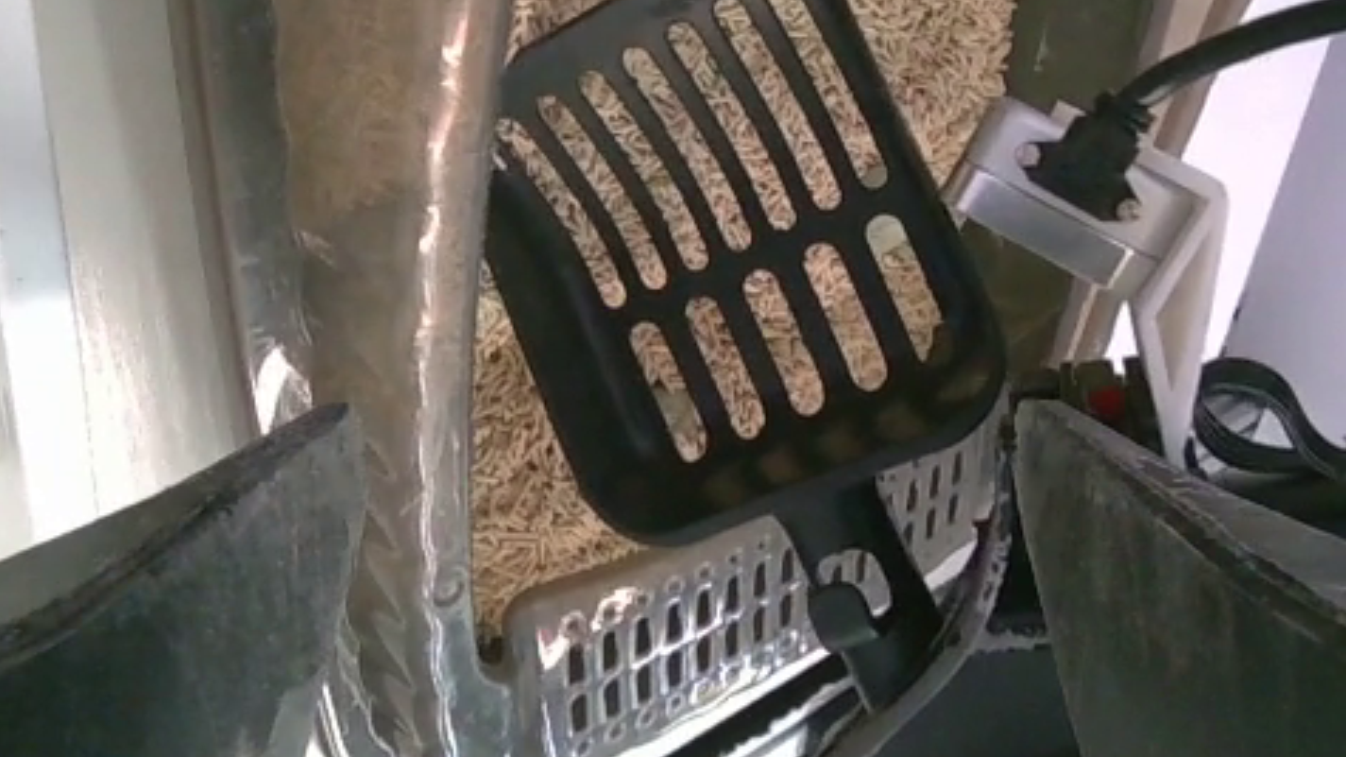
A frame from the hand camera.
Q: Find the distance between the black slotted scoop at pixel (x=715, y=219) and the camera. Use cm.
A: ~24.8 centimetres
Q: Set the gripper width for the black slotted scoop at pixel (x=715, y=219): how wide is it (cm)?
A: ~9.9 centimetres
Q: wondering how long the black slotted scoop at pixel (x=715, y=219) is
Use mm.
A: ~154 millimetres
